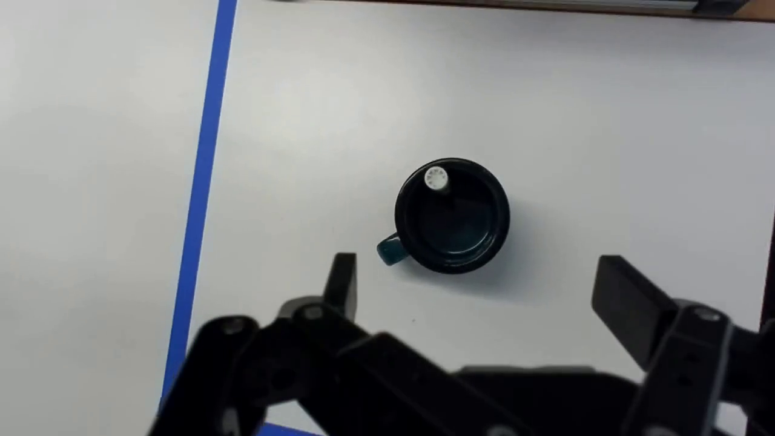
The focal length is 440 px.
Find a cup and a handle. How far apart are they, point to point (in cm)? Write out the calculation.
Cup: pixel (453, 215), depth ≈ 47.3 cm
Handle: pixel (391, 252), depth ≈ 41.8 cm
Offset in the image plane ≈ 7.5 cm
Depth offset = 47.3 - 41.8 = 5.5 cm
Total distance = sqrt(offset in the image plane^2 + depth offset^2) = sqrt(7.5^2 + 5.5^2) = 9.3 cm
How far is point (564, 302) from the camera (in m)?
0.460
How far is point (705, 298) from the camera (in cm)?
43.7
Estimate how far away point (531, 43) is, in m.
0.473
